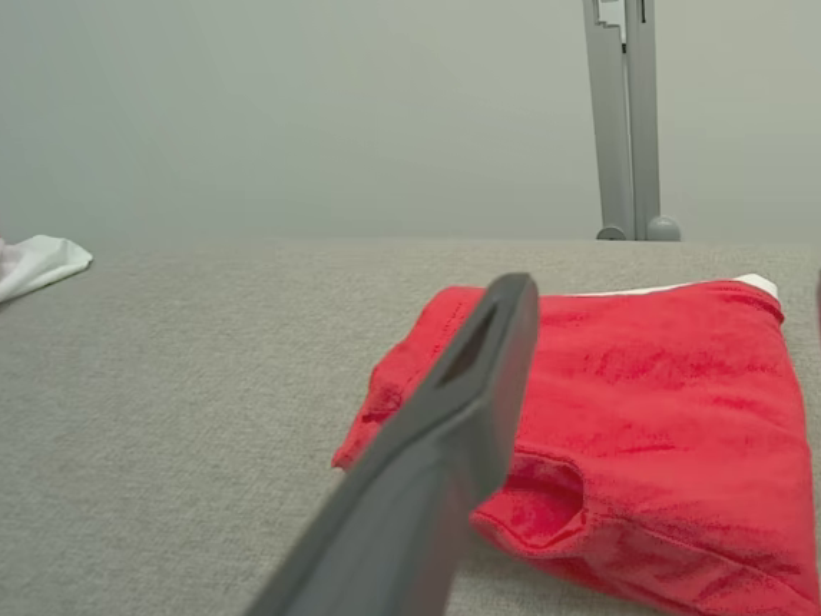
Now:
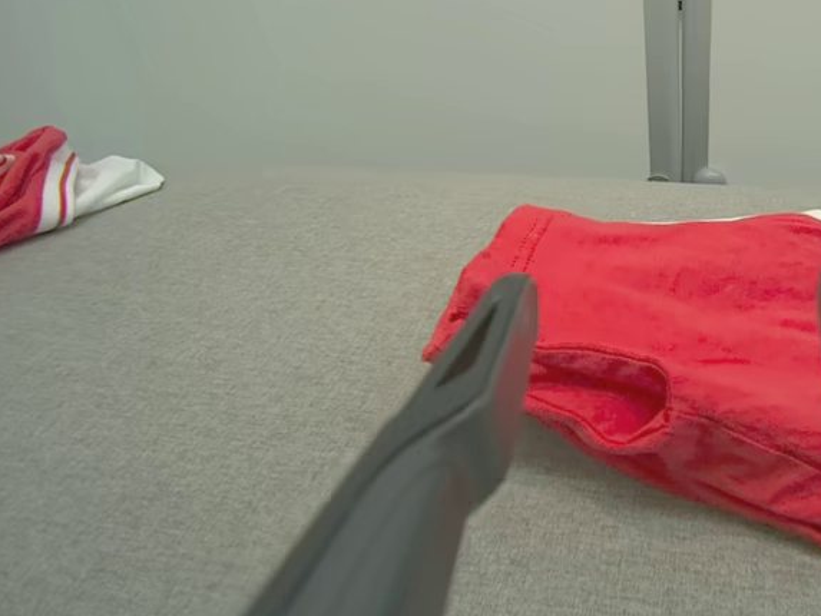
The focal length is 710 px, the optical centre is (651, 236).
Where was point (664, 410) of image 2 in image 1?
[581, 511]
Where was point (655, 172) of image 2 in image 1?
[607, 224]
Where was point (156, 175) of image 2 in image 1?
[84, 254]
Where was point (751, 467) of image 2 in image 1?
[674, 566]
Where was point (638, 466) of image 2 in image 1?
[562, 565]
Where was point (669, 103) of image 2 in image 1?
[618, 155]
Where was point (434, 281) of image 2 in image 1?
[365, 362]
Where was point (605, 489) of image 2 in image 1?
[531, 589]
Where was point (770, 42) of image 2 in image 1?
[714, 92]
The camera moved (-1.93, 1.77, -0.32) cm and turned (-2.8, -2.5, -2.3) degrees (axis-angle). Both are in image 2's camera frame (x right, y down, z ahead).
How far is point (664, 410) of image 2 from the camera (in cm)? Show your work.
Match in image 1: (581, 511)
Lens distortion: small
With the camera's turn undone = (581, 511) rotated by (2.8, 2.5, 2.3) degrees = (603, 469)
Disparity in x = 603 - 664 = -61 px
Pixels from centre = 603 - 651 = -48 px
Depth = (focal length * move right - pixels from centre * move ahead) / disparity = (710 * (-1.93) - (-48) * (-0.32)) / (-61) = (-1370.3 - 15.36) / (-61) = -1385.66 / (-61) = 22.7 cm
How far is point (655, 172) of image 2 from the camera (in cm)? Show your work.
Match in image 1: (607, 224)
Lens distortion: small
With the camera's turn undone = (607, 224) rotated by (2.8, 2.5, 2.3) degrees = (639, 188)
Disparity in x = 639 - 655 = -16 px
Pixels from centre = 639 - 651 = -12 px
Depth = (focal length * move right - pixels from centre * move ahead) / disparity = (710 * (-1.93) - (-12) * (-0.32)) / (-16) = (-1370.3 - 3.84) / (-16) = -1374.14 / (-16) = 85.9 cm
